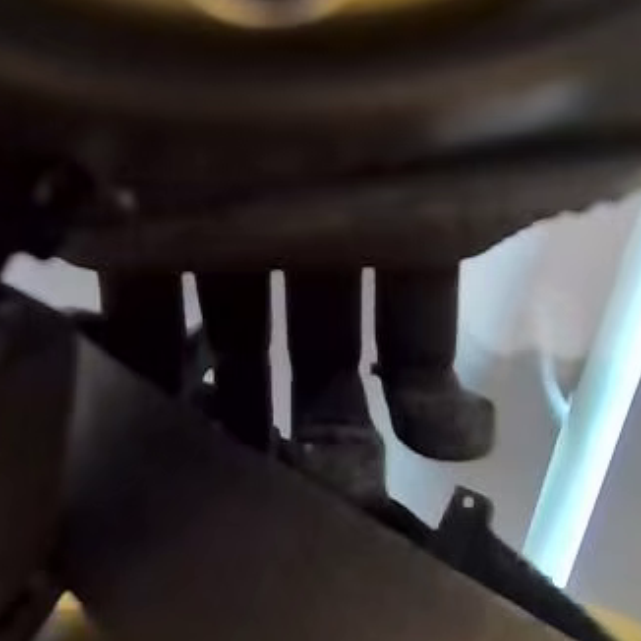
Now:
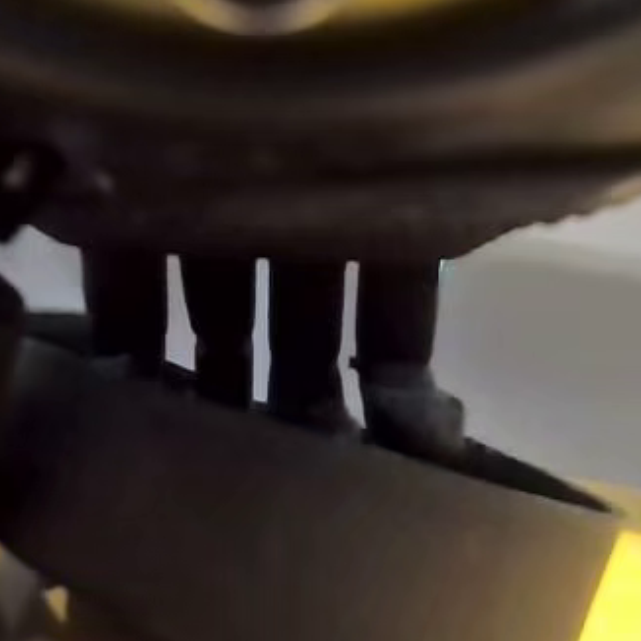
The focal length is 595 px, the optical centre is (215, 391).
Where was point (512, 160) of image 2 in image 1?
on the gripper
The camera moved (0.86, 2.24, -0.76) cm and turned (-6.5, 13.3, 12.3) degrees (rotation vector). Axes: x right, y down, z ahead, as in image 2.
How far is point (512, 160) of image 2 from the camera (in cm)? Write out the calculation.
Match in image 1: it moves with the camera, so can't triangulate
Depth by eye ≈ 5.9 cm
